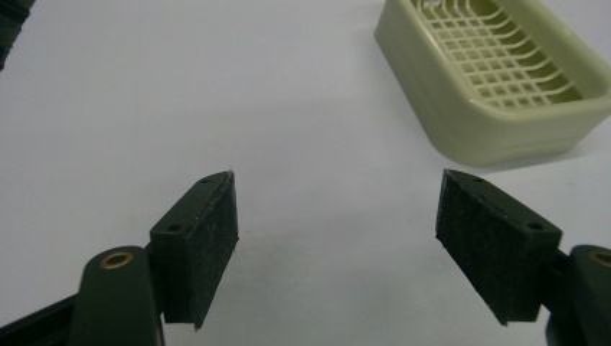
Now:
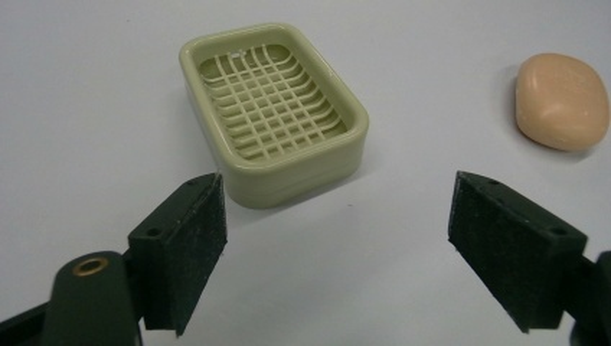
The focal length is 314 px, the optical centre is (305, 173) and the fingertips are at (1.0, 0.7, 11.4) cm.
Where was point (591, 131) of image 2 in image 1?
out of view
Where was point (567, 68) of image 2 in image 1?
out of view
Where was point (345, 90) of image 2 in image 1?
[587, 52]
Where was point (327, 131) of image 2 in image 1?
[548, 98]
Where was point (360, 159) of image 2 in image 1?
[586, 136]
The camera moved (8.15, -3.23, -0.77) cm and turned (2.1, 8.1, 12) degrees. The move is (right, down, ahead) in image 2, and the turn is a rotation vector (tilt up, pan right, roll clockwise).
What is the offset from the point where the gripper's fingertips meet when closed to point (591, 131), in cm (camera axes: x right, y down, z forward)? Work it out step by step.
Same point in image 1: out of view, so can't triangulate
Depth ≈ 19.6 cm
Right of the camera = (x - centre x) * depth / focal length = (591 - 305) * 19.6 / 314 = 17.9 cm
Down from the camera = (y - centre y) * depth / focal length = (131 - 173) * 19.6 / 314 = -2.6 cm
Offset = (right, down, depth) - fingertips = (17.9, -2.6, 19.6) - (1.0, 0.7, 11.4) = (16.9, -3.3, 8.2) cm
Is that point where the fingertips would close? no
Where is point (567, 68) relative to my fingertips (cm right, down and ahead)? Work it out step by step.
Same point in image 1: out of view, so can't triangulate
Depth ≈ 22.3 cm
Right of the camera ≈ 18.8 cm
Down from the camera ≈ -7.5 cm
Offset = (right, down, depth) - fingertips = (18.8, -7.5, 22.3) - (1.0, 0.7, 11.4) = (17.8, -8.2, 10.9) cm
Is that point where the fingertips would close? no
